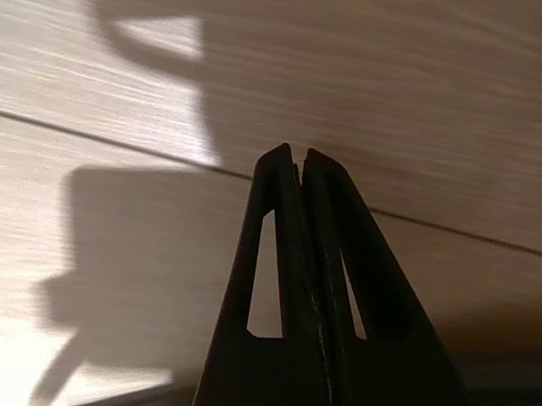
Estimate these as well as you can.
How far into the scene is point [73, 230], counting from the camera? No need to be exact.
I'd say 13 centimetres.
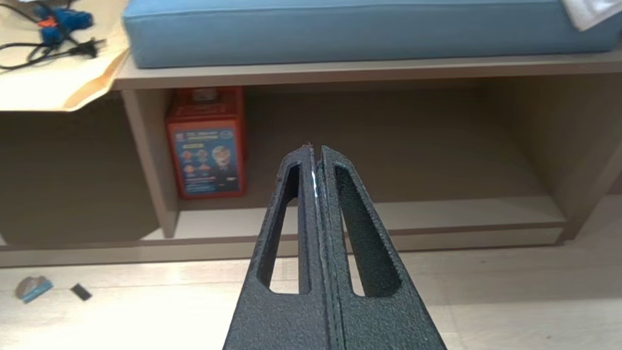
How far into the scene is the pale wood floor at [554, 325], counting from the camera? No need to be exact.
I'd say 83 centimetres.
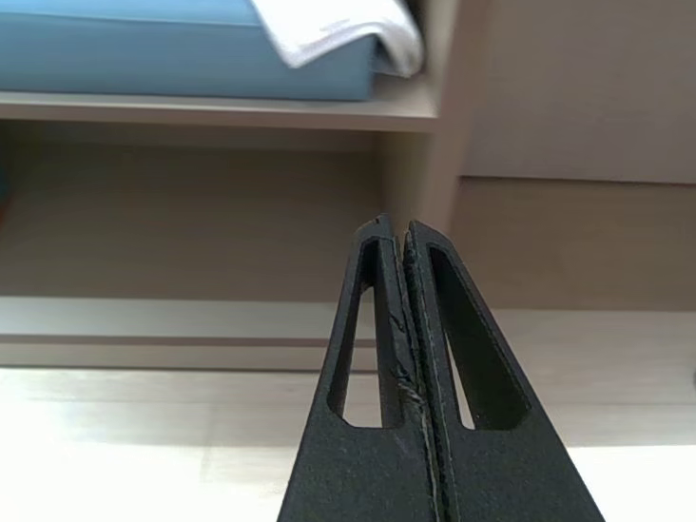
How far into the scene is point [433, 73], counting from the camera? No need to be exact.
I'd say 67 centimetres.
